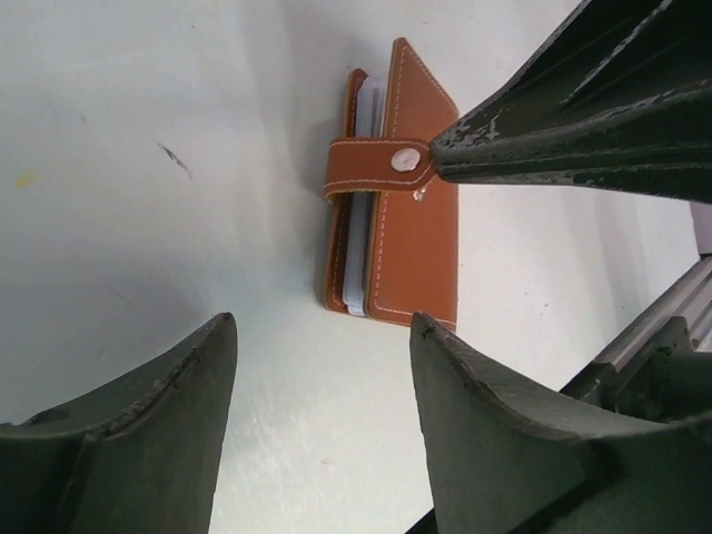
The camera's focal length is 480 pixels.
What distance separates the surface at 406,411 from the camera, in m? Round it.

approx. 0.21 m

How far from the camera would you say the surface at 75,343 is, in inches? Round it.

approx. 5 in

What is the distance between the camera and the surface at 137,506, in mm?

approx. 70 mm

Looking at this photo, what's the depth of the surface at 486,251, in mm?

approx. 269 mm

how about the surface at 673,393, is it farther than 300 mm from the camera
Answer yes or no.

yes

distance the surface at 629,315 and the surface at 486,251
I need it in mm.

approx. 213 mm

